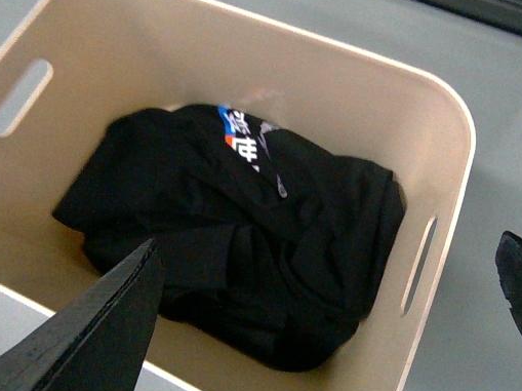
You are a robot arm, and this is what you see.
From the lens, the black clothes near (235, 242) is about 15 inches away.
To be in line with the black clothes near (235, 242), the fingertips should slide 2 inches left.
